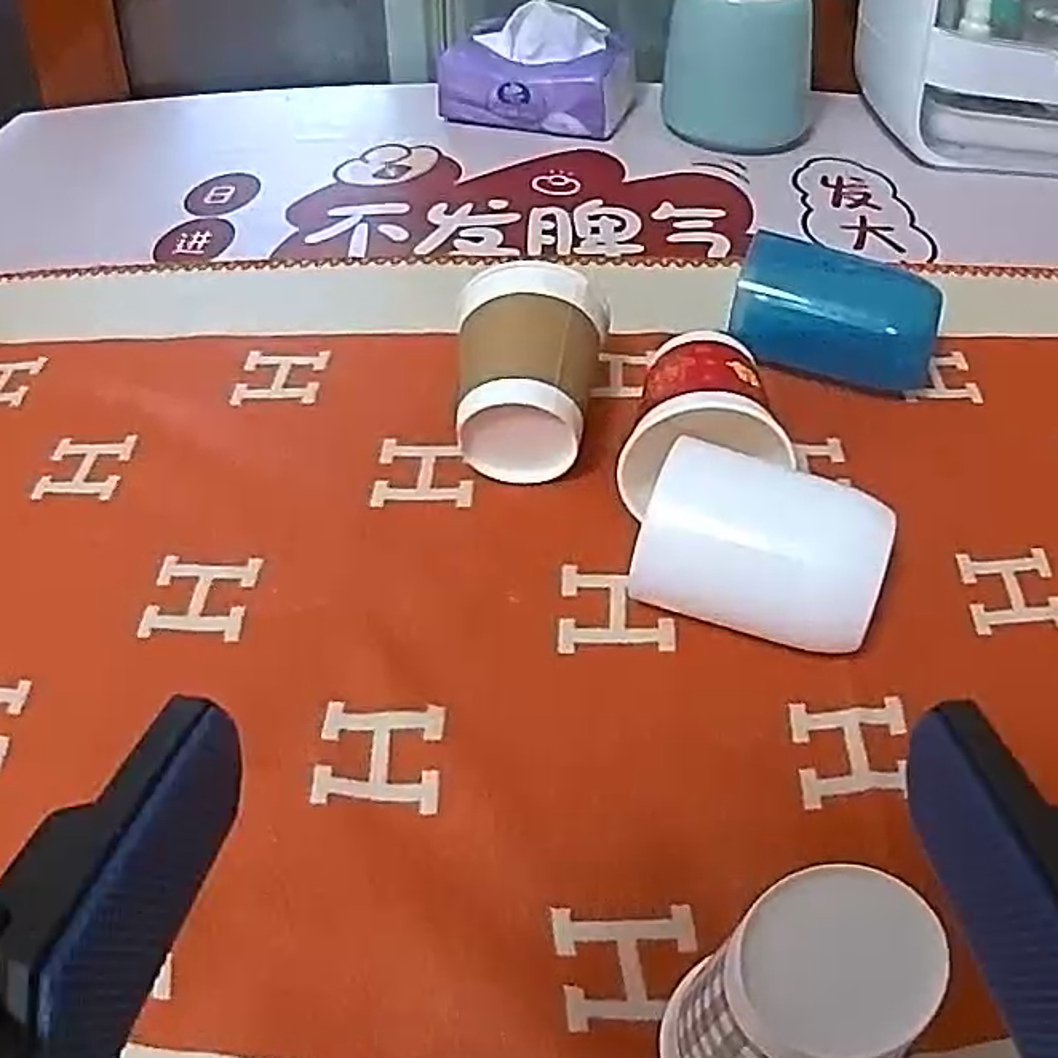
Prompt: Would the teal canister need a longer hook than the checkered paper cup to pull it in to the camera?
Response: Yes.

Prompt: If you had to point to where the teal canister isn't, would you point left or right of centre?
Response: Left.

Prompt: Sorting by position in the frame with the highest in the image listed first, which of the teal canister or the checkered paper cup comes first?
Response: The teal canister.

Prompt: Which way should the camera pan to bring the checkered paper cup to the middle of the frame: right or left?
Response: Right.

Prompt: Would the teal canister be on the right or left hand side of a person facing the camera head-on?
Response: Left.

